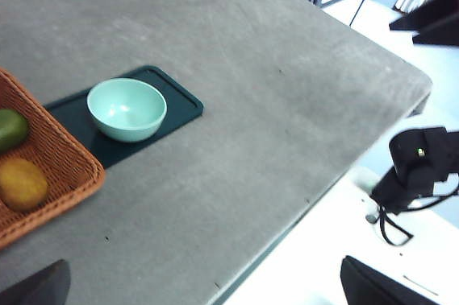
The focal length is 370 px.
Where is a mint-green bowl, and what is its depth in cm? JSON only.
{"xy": [127, 109], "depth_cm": 62.6}
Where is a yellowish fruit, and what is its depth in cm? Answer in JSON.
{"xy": [22, 183], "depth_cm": 44.9}
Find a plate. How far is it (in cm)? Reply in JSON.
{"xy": [177, 99], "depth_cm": 68.9}
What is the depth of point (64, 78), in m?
0.666
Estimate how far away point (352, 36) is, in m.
1.004
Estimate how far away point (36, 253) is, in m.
0.455
